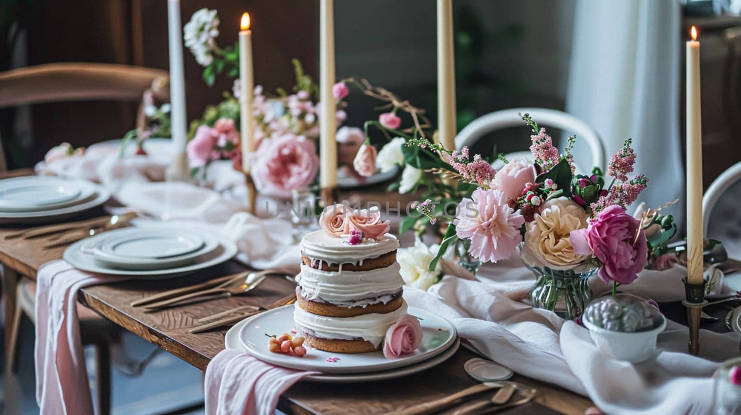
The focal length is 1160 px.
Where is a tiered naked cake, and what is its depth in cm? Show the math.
Location: (348, 291)
Endpoints: (339, 352), (355, 231)
Size in pixels = √((355 - 339)² + (352 - 231)²) = 122 px
Actual size ≈ 14.1 cm
Distance from the camera = focal length × actual size / size in pixels = 1160 × 14.1 / 122 = 134.1 cm
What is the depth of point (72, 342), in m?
1.636
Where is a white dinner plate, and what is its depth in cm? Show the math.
Location: (355, 376)
Endpoints: (224, 344), (448, 358)
Size in pixels = √((448 - 224)² + (358 - 344)²) = 224 px
Actual size ≈ 25.4 cm
Distance from the camera = focal length × actual size / size in pixels = 1160 × 25.4 / 224 = 131.5 cm
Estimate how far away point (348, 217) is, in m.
1.358
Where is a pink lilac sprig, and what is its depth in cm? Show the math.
Location: (461, 163)
Endpoints: (412, 138), (493, 179)
Size in pixels = √((493 - 412)² + (179 - 138)²) = 91 px
Actual size ≈ 11.1 cm
Distance from the camera = focal length × actual size / size in pixels = 1160 × 11.1 / 91 = 141.5 cm
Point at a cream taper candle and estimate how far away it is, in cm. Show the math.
Location: (695, 165)
Endpoints: (693, 26), (695, 283)
Size in pixels = √((695 - 693)² + (283 - 26)²) = 257 px
Actual size ≈ 30.0 cm
Distance from the camera = focal length × actual size / size in pixels = 1160 × 30.0 / 257 = 135.4 cm
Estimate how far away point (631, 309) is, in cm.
125.5
